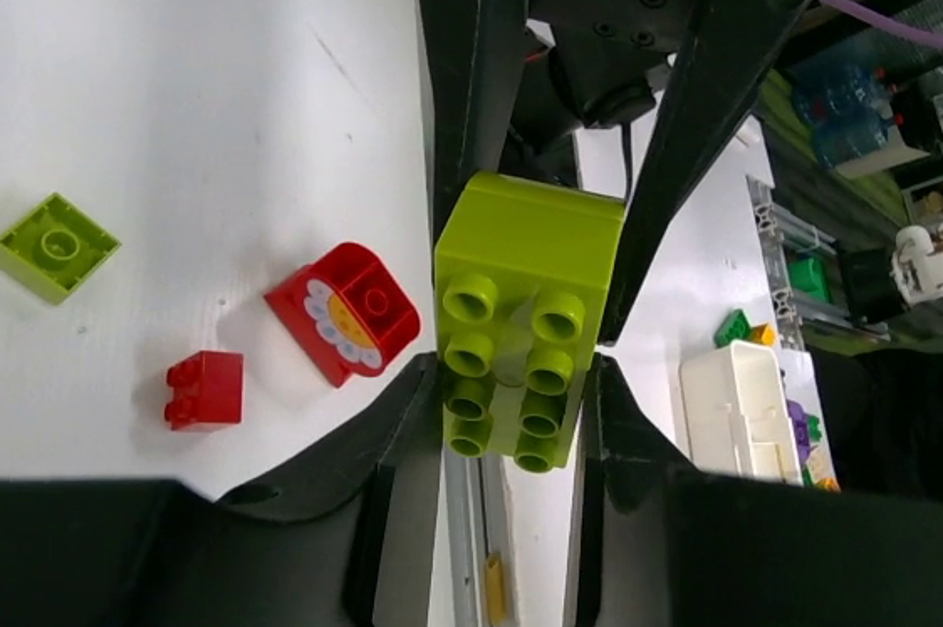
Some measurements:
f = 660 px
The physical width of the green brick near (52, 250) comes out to 3.5 cm.
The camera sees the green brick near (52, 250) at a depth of 26.4 cm.
